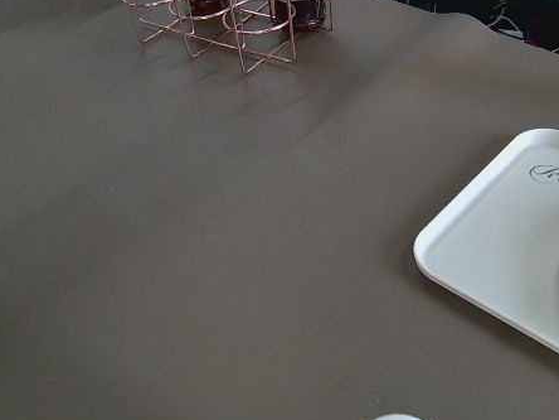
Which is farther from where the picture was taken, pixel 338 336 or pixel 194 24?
pixel 194 24

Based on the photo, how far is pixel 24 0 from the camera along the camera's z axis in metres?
0.96

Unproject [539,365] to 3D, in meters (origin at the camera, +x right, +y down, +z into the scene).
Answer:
(0.185, 0.110, 0.404)

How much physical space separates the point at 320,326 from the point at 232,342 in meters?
0.07

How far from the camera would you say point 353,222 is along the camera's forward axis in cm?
52.4

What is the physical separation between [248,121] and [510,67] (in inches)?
11.96

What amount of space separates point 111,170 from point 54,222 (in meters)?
0.08

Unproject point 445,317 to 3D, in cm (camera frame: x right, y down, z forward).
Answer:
(12.8, 8.3, 44.2)

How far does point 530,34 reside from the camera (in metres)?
0.80

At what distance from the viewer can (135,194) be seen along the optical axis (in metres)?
0.59

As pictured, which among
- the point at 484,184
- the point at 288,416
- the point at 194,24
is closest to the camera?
the point at 288,416

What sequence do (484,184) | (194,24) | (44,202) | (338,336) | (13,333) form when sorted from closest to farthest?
1. (338,336)
2. (13,333)
3. (484,184)
4. (44,202)
5. (194,24)

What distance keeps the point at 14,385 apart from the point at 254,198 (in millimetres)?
258

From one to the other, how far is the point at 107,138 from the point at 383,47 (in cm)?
34.7

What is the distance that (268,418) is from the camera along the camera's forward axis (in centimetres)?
40.5

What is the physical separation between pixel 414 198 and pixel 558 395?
0.21m

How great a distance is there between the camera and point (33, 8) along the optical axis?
93.3cm

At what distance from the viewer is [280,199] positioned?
0.56 metres

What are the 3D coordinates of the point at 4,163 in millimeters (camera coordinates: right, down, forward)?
(-303, -51, 656)

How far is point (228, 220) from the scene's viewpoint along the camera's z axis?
548 millimetres

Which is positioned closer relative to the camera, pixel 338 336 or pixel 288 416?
pixel 288 416

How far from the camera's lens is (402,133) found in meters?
0.60

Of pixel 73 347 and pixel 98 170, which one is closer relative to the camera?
pixel 73 347
